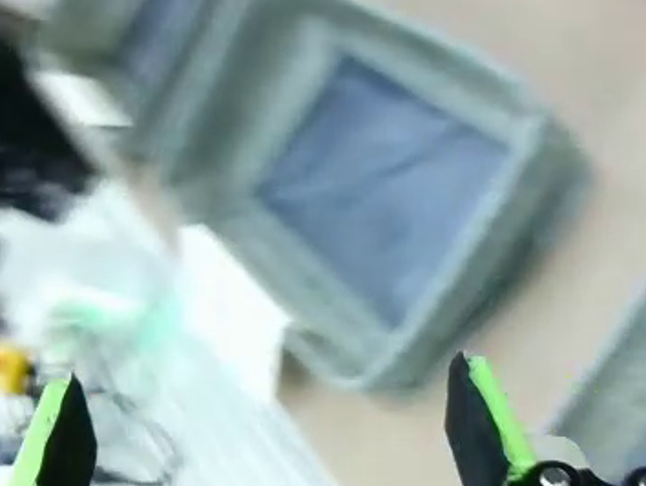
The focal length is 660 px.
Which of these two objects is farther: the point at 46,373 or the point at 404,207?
the point at 46,373

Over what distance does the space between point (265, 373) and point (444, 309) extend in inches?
5.92

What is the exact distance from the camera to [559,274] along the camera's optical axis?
1.431 feet

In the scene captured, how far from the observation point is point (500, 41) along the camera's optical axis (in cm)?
50.8

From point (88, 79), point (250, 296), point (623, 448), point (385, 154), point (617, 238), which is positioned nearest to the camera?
point (623, 448)

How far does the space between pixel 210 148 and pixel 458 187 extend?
226mm

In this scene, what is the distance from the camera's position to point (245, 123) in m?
0.589

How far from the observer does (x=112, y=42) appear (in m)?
0.808

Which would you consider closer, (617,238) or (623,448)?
(623,448)

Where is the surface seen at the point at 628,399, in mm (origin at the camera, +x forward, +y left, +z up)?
(364, -185, -93)

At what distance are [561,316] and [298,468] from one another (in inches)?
14.09

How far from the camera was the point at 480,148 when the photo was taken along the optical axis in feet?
1.602

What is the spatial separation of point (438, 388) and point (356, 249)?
13.1cm

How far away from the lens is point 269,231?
0.578 meters

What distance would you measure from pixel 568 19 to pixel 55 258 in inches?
27.37

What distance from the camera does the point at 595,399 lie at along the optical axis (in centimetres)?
36.4

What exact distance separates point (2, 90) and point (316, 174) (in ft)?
5.592

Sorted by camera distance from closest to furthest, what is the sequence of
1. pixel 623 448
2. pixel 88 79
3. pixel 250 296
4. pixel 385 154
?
pixel 623 448, pixel 250 296, pixel 385 154, pixel 88 79

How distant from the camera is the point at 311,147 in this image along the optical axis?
580 mm

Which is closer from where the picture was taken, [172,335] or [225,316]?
[225,316]

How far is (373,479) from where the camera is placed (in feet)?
1.538

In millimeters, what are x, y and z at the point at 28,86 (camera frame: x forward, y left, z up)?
(1909, 919, 494)

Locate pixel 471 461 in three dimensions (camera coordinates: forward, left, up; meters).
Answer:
(0.139, -0.033, -0.048)
